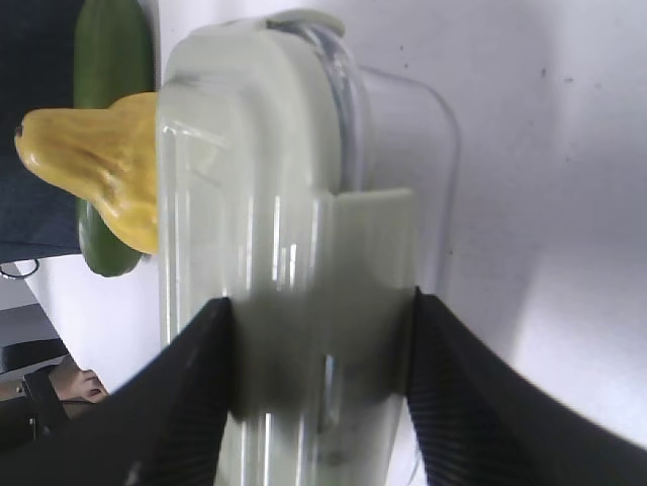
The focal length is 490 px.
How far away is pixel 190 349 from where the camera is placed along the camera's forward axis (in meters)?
0.090

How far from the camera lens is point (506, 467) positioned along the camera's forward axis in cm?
6.1

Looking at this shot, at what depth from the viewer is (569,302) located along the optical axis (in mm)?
127

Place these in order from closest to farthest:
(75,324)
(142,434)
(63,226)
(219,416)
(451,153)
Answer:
(142,434) → (219,416) → (451,153) → (63,226) → (75,324)

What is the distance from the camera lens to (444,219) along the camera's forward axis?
15.3 cm

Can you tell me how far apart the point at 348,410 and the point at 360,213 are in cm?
4.2

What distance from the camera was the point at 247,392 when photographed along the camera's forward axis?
4.62 inches

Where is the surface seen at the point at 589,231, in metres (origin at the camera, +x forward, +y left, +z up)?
(0.122, -0.064, -0.002)

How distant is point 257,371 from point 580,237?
85mm

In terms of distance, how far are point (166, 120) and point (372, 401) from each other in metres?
0.091

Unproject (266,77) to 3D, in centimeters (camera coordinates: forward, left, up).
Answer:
(10.7, 1.3, 3.2)

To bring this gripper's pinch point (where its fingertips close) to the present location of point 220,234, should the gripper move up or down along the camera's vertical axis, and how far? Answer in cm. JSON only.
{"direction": "up", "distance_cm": 2.3}

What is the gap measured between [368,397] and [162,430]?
0.051 meters

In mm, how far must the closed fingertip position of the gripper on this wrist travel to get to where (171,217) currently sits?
56

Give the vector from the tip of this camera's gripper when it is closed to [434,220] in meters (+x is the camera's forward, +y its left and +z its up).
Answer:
(0.034, -0.035, 0.027)

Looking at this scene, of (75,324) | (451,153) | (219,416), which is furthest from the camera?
(75,324)

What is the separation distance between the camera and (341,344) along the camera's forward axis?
0.330 feet

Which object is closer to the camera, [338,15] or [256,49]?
[256,49]

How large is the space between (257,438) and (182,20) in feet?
0.723

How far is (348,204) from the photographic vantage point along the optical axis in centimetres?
9.5

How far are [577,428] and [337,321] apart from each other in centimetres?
4.6

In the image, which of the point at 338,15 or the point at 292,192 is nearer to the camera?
the point at 292,192

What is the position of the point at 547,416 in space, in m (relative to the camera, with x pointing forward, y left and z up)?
(0.071, -0.031, -0.027)

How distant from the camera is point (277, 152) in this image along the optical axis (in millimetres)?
103

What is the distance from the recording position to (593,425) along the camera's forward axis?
0.226 ft

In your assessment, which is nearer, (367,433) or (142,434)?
(142,434)

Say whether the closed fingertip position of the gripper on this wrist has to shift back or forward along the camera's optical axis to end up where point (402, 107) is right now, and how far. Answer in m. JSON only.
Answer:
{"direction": "forward", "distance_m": 0.035}
